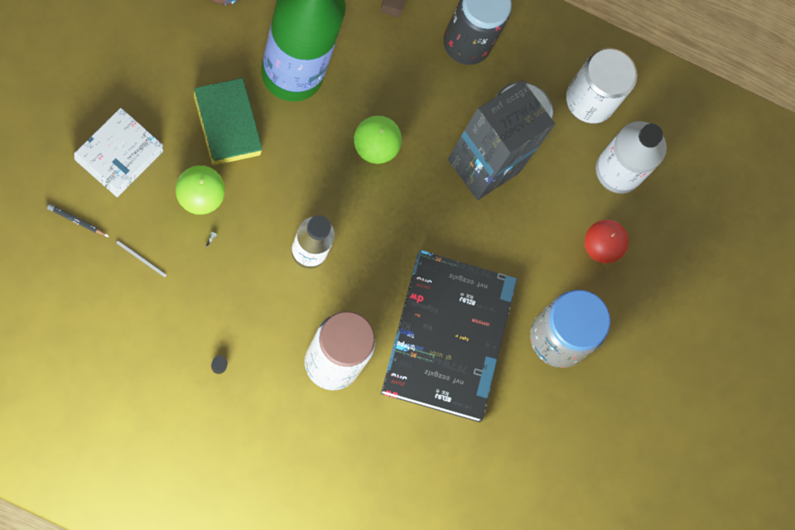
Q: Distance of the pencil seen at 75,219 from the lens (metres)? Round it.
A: The camera is 2.3 metres from the pencil seen at 75,219.
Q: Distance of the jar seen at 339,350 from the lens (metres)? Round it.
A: The camera is 2.2 metres from the jar seen at 339,350.
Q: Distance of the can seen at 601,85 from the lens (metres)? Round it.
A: The camera is 2.4 metres from the can seen at 601,85.
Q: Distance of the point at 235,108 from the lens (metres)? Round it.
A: The camera is 2.4 metres from the point at 235,108.
